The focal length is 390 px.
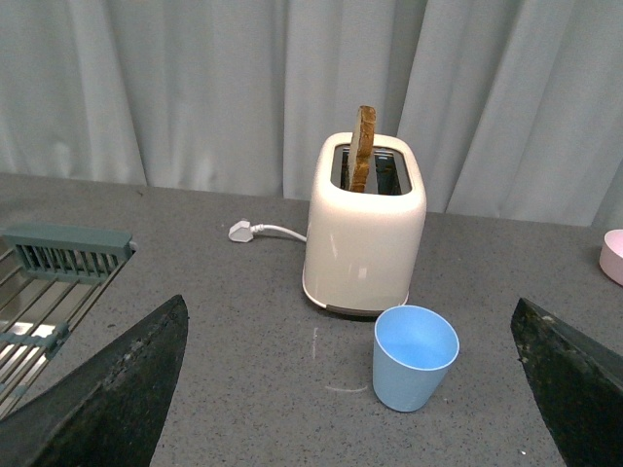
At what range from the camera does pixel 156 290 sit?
51.8 cm

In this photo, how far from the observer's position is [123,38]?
2.044ft

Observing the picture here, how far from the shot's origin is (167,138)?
722 mm

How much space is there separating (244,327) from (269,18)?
0.456 meters

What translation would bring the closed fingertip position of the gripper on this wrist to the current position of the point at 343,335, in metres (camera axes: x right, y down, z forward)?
(0.030, 0.094, 0.367)

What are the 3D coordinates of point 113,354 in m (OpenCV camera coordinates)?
(-0.038, 0.022, 0.075)

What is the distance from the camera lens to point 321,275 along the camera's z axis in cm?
46.0

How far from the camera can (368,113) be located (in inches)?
16.31

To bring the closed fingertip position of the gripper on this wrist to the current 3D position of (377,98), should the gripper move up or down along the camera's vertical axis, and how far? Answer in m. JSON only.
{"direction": "up", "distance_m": 0.247}

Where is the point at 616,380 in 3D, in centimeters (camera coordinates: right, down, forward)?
(5.5, 2.5, 6.9)

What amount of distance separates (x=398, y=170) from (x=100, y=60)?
51.8 centimetres

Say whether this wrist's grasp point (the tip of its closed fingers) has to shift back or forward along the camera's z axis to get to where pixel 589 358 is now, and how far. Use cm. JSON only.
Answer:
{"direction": "back", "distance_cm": 2.7}

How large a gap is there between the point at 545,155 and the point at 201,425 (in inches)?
25.97

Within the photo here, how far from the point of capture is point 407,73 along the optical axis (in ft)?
1.996

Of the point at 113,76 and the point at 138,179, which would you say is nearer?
the point at 113,76

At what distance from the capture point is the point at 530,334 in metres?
0.092

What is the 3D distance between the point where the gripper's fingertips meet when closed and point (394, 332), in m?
0.320

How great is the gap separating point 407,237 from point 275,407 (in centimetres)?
22.2

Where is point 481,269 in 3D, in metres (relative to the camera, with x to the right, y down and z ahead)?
(0.261, 0.047, 0.593)

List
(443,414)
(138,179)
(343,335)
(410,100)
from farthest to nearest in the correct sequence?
(138,179)
(410,100)
(343,335)
(443,414)

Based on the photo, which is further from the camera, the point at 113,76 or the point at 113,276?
the point at 113,76

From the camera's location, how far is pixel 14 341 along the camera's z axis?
471 millimetres

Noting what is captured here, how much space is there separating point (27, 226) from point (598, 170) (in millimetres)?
947

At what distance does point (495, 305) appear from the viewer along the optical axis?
52.9cm

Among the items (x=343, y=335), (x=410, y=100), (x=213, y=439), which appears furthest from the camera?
(x=410, y=100)

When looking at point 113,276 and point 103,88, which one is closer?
point 113,276

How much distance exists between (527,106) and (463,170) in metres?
0.133
